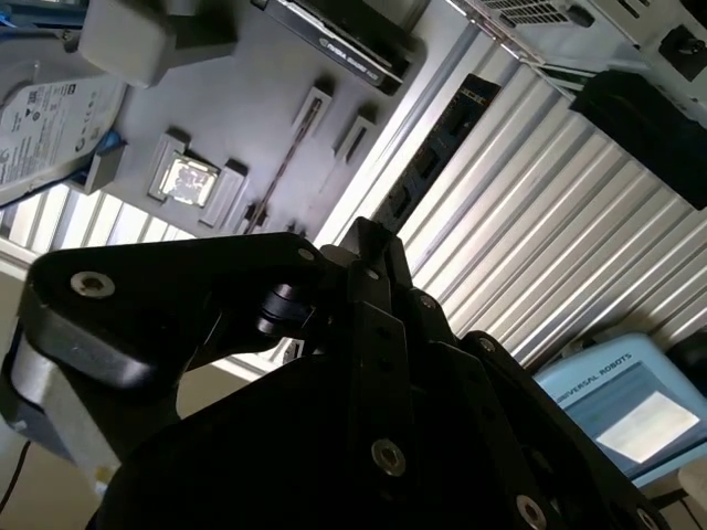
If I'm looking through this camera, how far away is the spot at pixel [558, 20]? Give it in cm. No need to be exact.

18 centimetres

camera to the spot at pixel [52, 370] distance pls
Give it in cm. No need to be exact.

7 centimetres

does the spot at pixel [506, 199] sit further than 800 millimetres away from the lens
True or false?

false

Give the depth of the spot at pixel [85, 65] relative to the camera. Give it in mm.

240 millimetres

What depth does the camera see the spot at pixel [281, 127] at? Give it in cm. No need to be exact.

32 centimetres

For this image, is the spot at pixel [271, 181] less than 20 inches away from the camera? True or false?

true

